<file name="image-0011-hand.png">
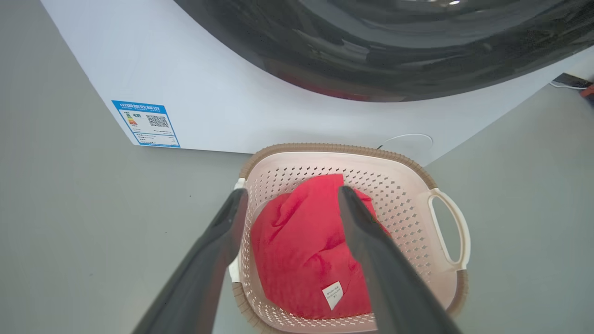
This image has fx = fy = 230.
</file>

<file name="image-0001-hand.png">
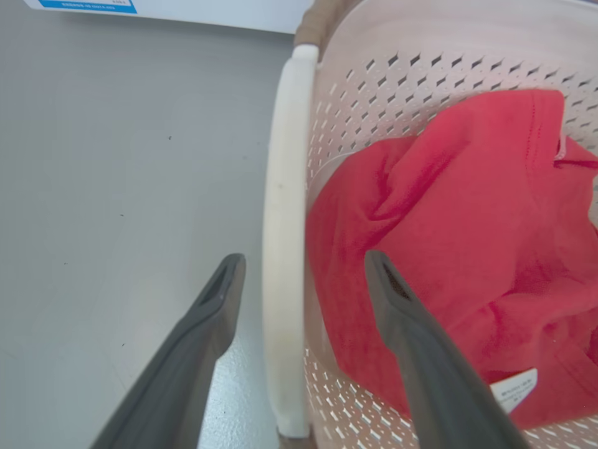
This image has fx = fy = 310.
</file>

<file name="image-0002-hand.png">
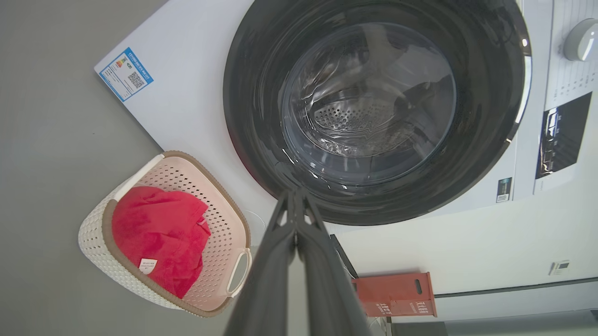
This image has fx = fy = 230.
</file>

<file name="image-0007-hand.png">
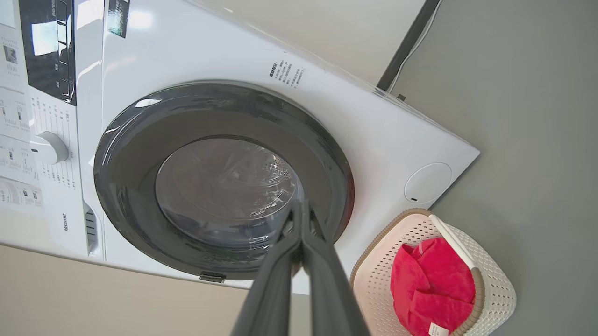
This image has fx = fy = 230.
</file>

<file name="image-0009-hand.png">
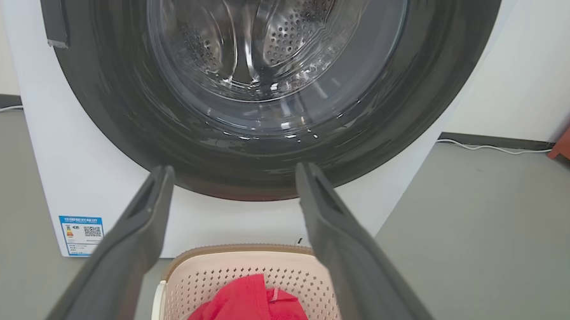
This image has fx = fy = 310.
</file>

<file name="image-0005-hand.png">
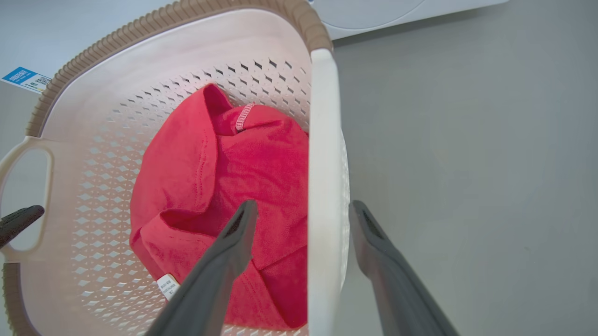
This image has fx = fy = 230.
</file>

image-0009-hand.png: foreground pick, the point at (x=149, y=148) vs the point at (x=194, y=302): the point at (x=149, y=148)
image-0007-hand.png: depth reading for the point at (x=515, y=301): 35.2 centimeters
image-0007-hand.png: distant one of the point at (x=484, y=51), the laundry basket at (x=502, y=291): the point at (x=484, y=51)
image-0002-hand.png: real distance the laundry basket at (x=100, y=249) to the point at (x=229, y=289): 24.7 centimeters
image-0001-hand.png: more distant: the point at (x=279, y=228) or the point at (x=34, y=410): the point at (x=34, y=410)
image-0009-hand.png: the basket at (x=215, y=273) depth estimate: 51.4 centimeters
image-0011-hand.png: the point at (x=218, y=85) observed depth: 28.6 centimeters
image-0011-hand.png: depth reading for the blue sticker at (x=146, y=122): 35.1 centimeters
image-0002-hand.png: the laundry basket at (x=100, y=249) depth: 32.0 centimeters
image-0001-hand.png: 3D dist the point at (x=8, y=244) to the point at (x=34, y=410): 11.8 centimeters
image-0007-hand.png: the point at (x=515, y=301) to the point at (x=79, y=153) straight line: 78.0 centimeters
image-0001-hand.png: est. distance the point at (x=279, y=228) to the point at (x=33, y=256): 24.2 centimeters
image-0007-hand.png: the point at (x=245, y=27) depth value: 31.8 centimeters
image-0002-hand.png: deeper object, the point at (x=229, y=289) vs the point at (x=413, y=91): the point at (x=229, y=289)
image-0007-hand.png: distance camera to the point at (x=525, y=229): 38.7 centimeters
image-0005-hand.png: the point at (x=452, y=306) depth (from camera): 17.5 centimeters
